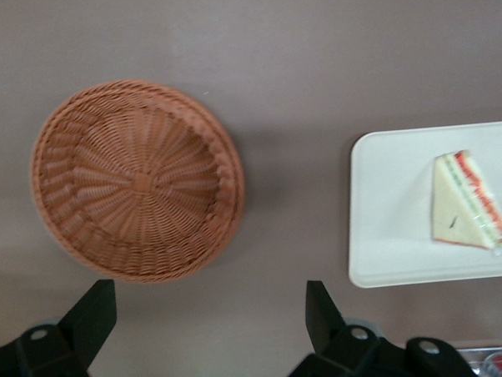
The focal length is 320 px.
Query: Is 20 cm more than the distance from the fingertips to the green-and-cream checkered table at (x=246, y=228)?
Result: No green-and-cream checkered table in view
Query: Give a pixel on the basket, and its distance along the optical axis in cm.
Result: (x=134, y=182), 48.6 cm
